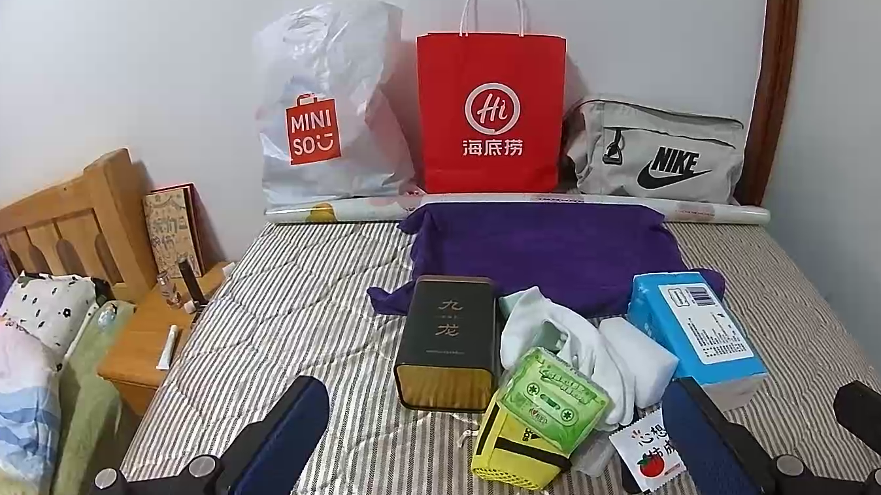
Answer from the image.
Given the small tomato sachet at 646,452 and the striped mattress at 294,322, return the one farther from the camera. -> Ranking the small tomato sachet at 646,452 and the striped mattress at 294,322 by depth, the farther comes out as the striped mattress.
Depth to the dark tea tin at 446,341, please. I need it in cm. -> The camera sees the dark tea tin at 446,341 at a depth of 32.3 cm.
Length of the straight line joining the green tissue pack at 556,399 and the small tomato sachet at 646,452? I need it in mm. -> The distance from the green tissue pack at 556,399 to the small tomato sachet at 646,452 is 100 mm.
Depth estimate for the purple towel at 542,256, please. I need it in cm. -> The depth of the purple towel at 542,256 is 53.2 cm.
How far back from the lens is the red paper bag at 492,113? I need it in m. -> The distance between the lens and the red paper bag at 492,113 is 0.594 m.
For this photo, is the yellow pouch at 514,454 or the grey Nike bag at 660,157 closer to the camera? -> Of the yellow pouch at 514,454 and the grey Nike bag at 660,157, the shallower in depth is the yellow pouch.
